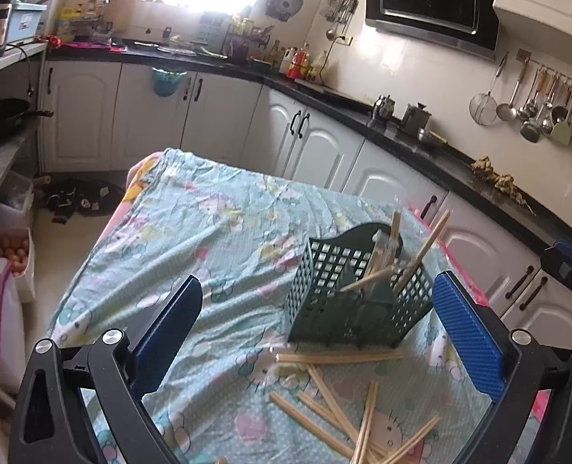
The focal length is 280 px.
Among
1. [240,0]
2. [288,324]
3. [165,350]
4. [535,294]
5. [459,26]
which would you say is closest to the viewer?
[165,350]

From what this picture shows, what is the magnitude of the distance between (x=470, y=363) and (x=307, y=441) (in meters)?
0.249

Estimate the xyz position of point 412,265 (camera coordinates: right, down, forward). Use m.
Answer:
(0.180, 0.051, 0.376)

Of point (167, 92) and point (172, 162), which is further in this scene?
point (167, 92)

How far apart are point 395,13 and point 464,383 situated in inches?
69.50

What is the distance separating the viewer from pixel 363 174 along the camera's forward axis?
1.047 metres

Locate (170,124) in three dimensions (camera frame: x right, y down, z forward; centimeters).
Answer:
(-63.5, -55.9, 135.5)

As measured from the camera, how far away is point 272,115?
4.804ft

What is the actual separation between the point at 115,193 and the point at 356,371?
1457 mm

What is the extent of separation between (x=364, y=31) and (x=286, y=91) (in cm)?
82.4

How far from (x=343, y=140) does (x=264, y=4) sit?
1.426 metres

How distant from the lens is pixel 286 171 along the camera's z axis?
143.3 cm

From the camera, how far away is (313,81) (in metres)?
1.770

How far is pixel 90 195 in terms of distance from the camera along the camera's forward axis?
1214mm

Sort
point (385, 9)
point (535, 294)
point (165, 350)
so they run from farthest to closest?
point (385, 9)
point (535, 294)
point (165, 350)

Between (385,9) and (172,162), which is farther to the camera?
(385,9)

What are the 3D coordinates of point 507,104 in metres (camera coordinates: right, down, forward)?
(1.031, -0.573, 0.921)

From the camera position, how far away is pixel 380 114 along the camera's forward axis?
4.173 feet

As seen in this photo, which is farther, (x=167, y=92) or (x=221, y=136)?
(x=221, y=136)

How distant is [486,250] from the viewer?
2.283 ft

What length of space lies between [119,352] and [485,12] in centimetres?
154.1

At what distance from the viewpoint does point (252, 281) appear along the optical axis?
418 millimetres

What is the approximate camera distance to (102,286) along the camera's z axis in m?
0.312
